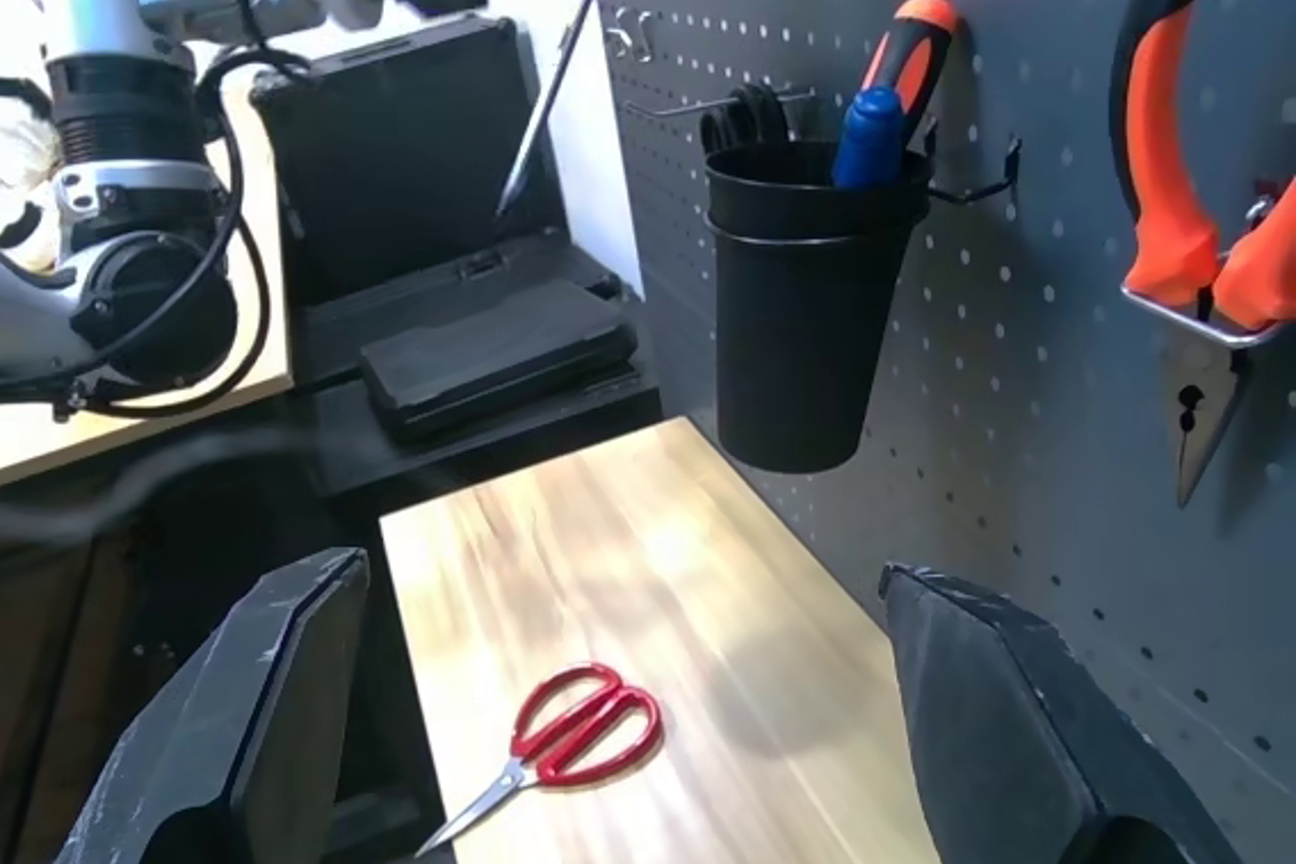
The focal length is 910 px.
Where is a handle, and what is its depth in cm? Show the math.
Location: (913, 49)
Endpoints: (877, 50), (939, 77)
Size in the image = sqrt((939 - 877)^2 + (77 - 50)^2) = 68 px
Actual size: about 2.5 cm
Distance = focal length * actual size / size in the image = 910 * 2.5 / 68 = 33.5 cm
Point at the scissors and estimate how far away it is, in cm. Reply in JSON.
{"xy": [544, 755], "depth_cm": 53.6}
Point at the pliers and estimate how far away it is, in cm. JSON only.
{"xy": [1183, 276], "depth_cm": 23.5}
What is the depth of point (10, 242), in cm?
122.9
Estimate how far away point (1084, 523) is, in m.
0.350
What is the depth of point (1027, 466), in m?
0.372
